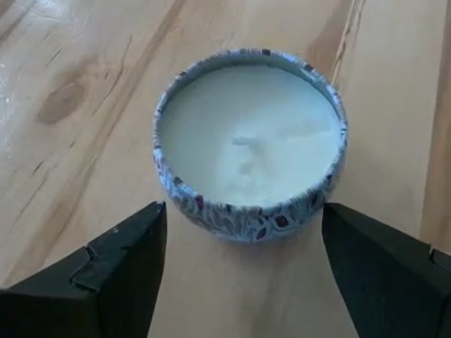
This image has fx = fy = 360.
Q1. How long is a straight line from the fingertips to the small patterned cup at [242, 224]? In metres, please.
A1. approx 0.009 metres

